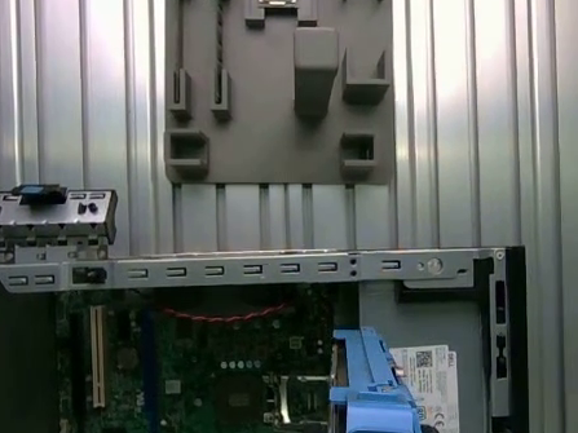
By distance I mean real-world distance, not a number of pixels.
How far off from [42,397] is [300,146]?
0.999ft

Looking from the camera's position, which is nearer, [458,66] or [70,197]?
[70,197]

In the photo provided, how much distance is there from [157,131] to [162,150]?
0.72 inches

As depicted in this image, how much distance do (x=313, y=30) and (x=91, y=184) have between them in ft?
0.847

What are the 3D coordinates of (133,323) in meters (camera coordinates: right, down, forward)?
(-0.133, 0.093, 0.450)

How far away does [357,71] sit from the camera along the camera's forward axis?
0.473 m

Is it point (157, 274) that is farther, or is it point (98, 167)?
point (98, 167)

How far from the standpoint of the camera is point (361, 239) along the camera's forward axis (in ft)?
1.535

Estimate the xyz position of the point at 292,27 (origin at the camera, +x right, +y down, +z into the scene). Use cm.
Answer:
(0.4, -17.1, 47.6)

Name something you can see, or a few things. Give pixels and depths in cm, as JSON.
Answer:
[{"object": "motherboard", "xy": [194, 401], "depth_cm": 44.9}]

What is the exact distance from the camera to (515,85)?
0.476 metres

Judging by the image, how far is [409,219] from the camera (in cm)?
47.0

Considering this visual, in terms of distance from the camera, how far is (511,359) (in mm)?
296

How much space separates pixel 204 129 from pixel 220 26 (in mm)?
93

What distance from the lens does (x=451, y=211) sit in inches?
18.48

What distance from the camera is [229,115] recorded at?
1.529ft

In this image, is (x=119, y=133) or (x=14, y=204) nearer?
(x=14, y=204)

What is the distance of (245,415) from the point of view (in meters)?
0.446
